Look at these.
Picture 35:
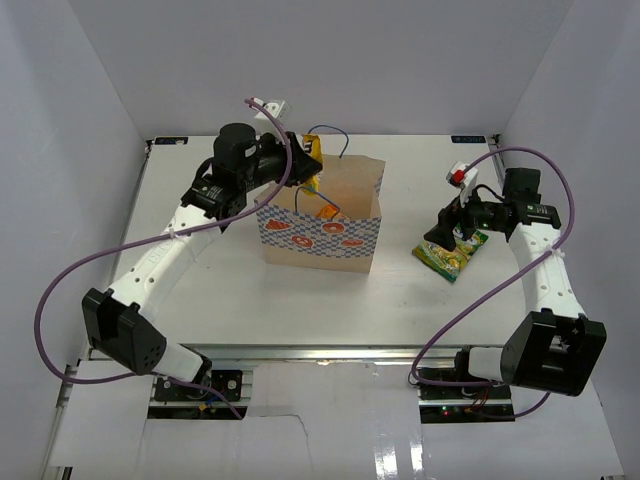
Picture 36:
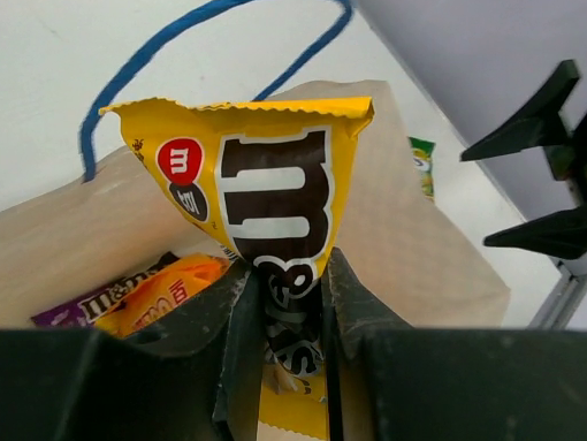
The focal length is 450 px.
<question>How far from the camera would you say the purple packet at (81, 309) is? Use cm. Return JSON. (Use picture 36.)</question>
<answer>{"result_cm": 38.7}</answer>
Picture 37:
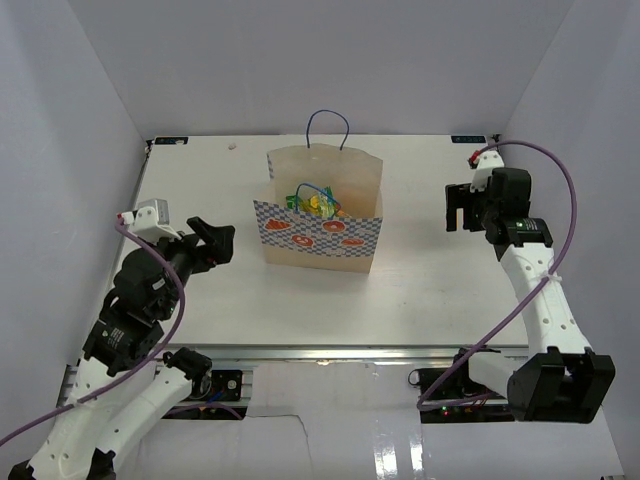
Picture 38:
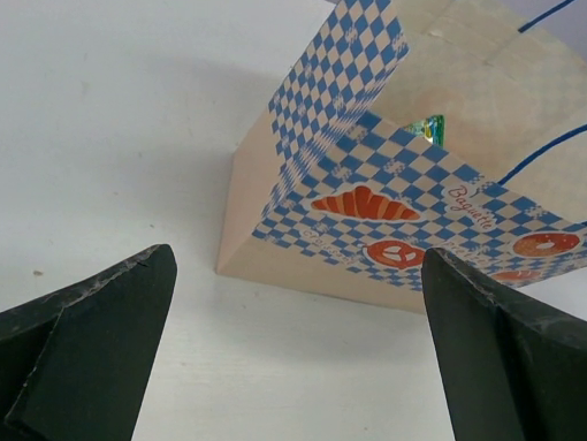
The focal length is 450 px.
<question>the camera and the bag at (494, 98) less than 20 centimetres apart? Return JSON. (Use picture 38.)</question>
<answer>{"result": false}</answer>
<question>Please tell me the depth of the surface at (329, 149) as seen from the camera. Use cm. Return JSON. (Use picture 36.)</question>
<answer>{"result_cm": 11.3}</answer>
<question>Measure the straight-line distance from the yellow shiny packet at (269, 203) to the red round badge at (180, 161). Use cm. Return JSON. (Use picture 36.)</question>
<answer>{"result_cm": 2.8}</answer>
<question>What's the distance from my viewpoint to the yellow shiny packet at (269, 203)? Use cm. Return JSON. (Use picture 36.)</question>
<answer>{"result_cm": 11.9}</answer>
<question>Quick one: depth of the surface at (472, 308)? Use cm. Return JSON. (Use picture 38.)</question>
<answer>{"result_cm": 10.1}</answer>
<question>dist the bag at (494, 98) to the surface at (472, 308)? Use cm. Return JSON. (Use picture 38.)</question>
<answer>{"result_cm": 38.7}</answer>
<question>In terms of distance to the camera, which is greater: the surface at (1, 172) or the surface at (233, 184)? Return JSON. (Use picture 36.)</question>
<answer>{"result": "surface at (1, 172)"}</answer>
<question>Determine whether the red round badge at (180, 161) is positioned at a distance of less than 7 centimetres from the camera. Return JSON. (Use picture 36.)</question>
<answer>{"result": false}</answer>
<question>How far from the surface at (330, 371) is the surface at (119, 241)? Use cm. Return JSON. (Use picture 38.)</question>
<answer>{"result_cm": 24.7}</answer>
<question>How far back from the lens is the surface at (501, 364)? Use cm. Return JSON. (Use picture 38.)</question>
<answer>{"result_cm": 8.7}</answer>
